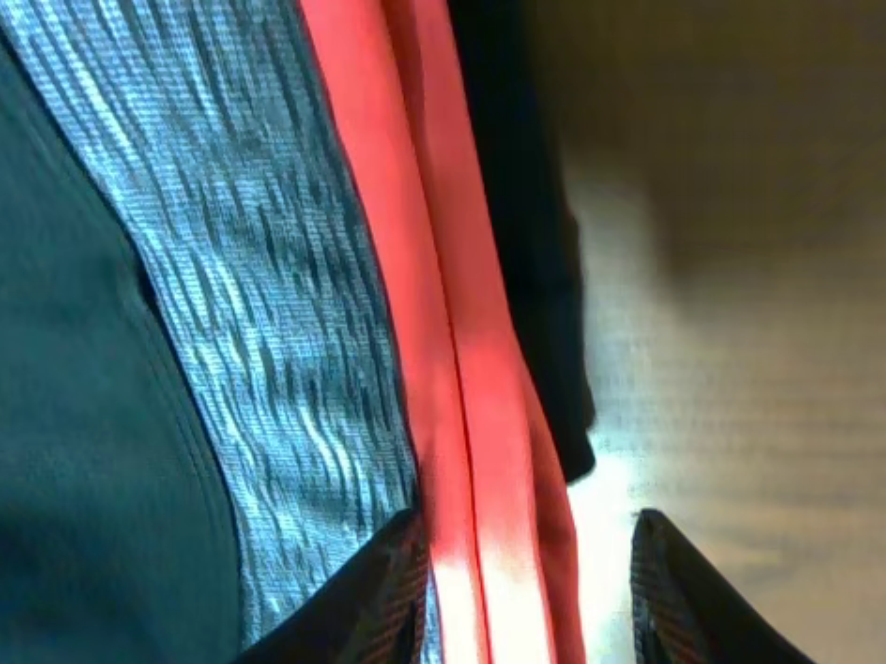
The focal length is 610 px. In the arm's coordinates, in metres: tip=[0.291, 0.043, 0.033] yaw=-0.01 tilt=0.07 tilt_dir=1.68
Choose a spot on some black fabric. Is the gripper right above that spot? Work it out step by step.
Black fabric: pixel (89, 584)
Spot straight below the gripper: (531, 511)
Gap right in the image ≈ -0.114 m
Gap up in the image ≈ -0.049 m
Image right, in the arm's axes = (cos(yaw), sin(yaw)) = (cos(-0.01), sin(-0.01)) = (1.000, -0.010)
Image up, in the arm's axes = (-sin(yaw), cos(yaw)) = (0.010, 1.000)
Move = gap right × image right + gap up × image up = -0.114 × (1.000, -0.010) + (-0.049) × (0.010, 1.000) = (-0.114, -0.048) m
New position = tip + move = (0.291, 0.043) + (-0.114, -0.048) = (0.177, -0.005) m
Length of the move = √((-0.114)² + (-0.048)²) = 0.124 m
Lined up (within 0.02 m)? 0.124 ≥ 0.02, so no
